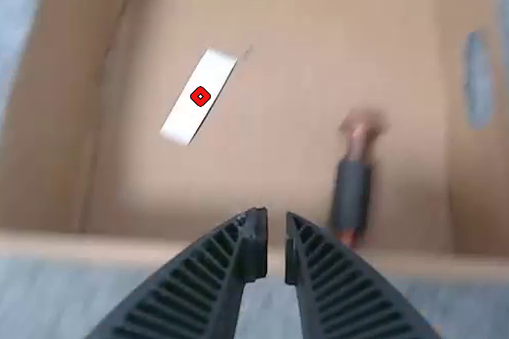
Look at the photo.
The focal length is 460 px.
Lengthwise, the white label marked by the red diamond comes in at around 0.055m.
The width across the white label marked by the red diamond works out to 0.019m.
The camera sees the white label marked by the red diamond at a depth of 0.243m.
